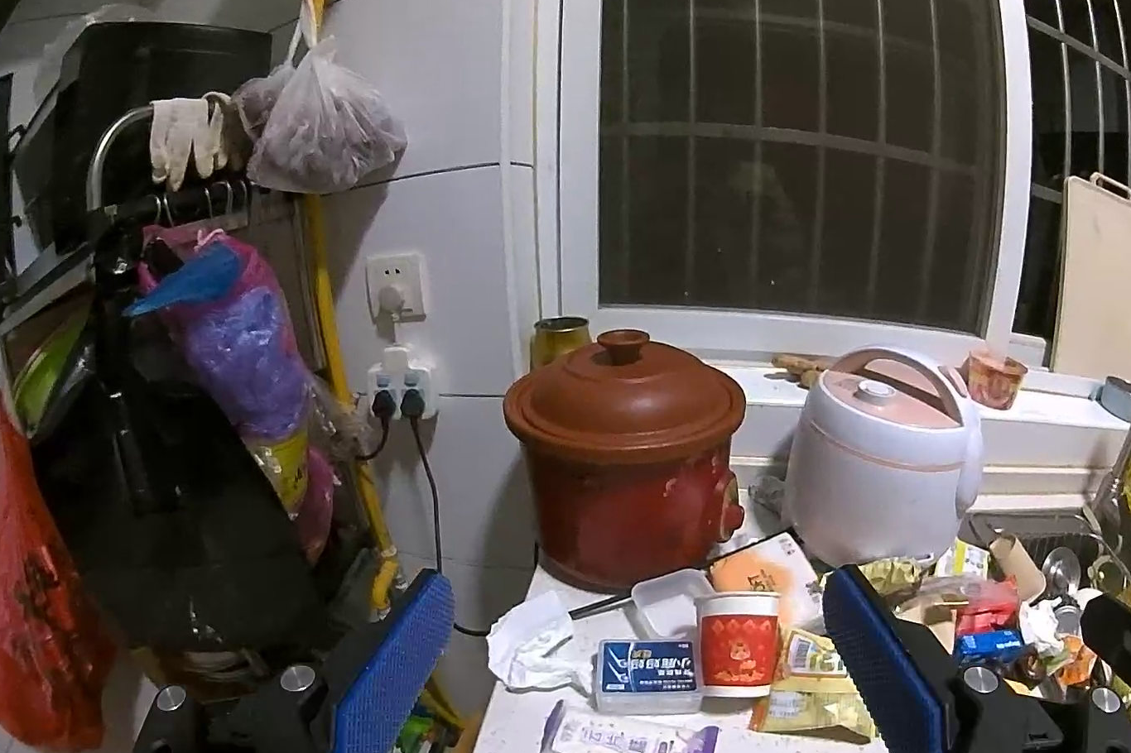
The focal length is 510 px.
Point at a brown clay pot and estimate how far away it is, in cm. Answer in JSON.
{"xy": [626, 466], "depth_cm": 41.9}
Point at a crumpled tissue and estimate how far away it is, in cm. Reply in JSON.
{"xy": [528, 641], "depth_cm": 41.1}
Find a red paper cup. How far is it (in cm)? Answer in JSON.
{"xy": [735, 644], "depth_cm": 36.1}
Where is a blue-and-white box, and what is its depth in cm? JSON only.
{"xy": [648, 674], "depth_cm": 37.8}
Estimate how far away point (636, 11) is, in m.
0.64
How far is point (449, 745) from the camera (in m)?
0.94
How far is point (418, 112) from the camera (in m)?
0.48
